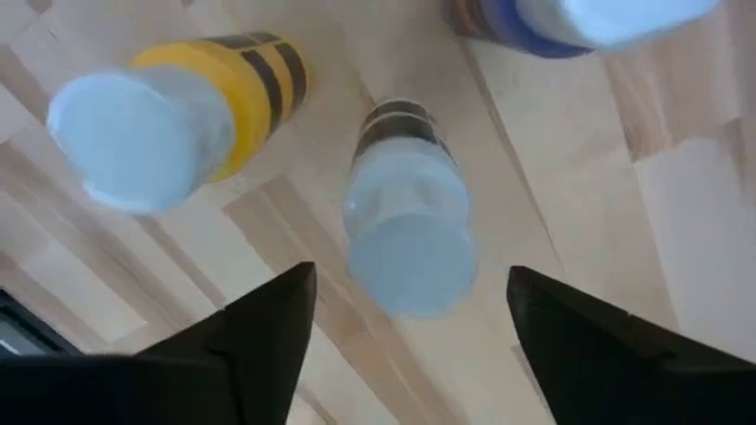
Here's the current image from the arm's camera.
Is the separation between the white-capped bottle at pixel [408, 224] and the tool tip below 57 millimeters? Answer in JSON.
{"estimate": true}
